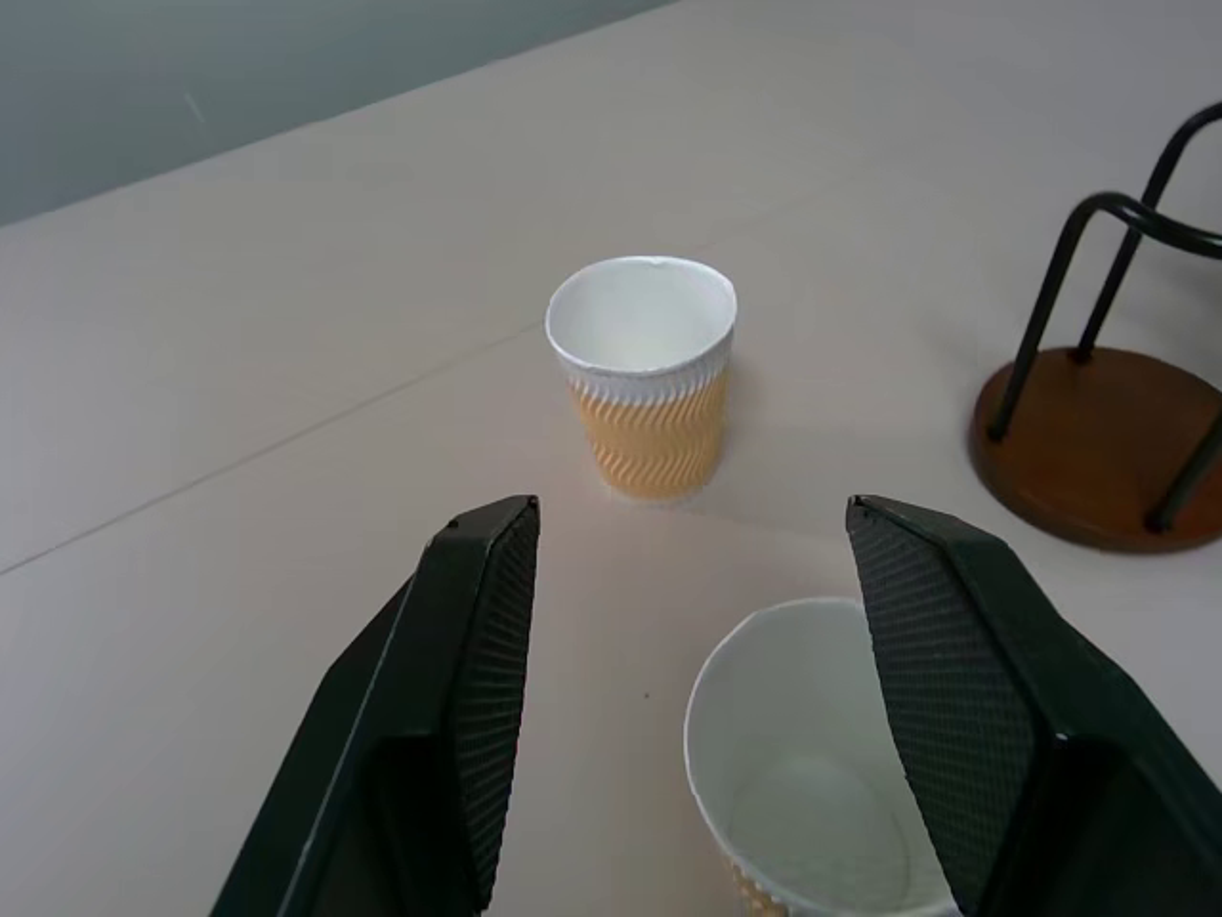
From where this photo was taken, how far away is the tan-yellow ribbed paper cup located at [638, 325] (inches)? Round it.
It's about 12 inches away.
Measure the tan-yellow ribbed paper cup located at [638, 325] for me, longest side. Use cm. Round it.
About 10 centimeters.
